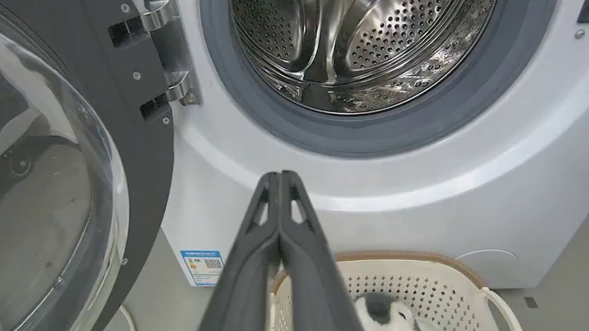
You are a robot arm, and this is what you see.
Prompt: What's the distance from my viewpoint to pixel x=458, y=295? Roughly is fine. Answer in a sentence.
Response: The camera is 52 cm from pixel x=458, y=295.

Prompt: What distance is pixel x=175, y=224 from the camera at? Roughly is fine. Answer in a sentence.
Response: It's roughly 54 cm from the lens.

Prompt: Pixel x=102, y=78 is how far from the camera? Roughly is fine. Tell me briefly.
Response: Roughly 31 cm.

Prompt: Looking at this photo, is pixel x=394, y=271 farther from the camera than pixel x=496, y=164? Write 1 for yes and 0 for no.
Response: 1

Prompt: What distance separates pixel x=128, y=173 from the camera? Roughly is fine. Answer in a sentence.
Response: Its depth is about 35 cm.

